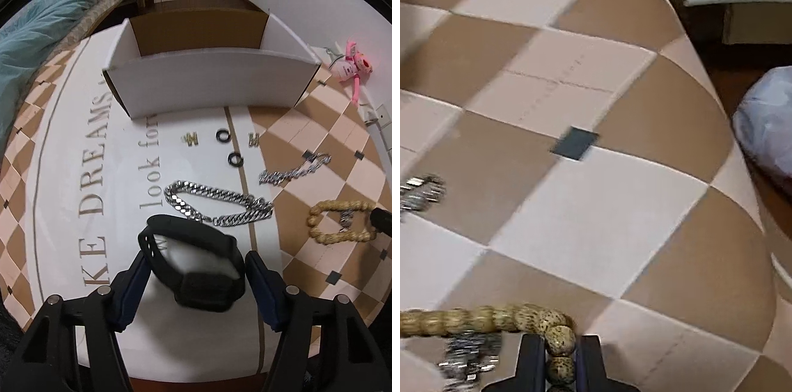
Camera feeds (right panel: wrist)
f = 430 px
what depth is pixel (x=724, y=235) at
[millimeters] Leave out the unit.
143
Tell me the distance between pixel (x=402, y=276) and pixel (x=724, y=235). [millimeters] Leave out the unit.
118
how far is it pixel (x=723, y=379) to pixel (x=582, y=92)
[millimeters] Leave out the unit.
118
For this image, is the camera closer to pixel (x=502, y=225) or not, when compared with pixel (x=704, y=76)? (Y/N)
Y.
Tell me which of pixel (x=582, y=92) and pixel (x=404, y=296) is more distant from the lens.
pixel (x=582, y=92)
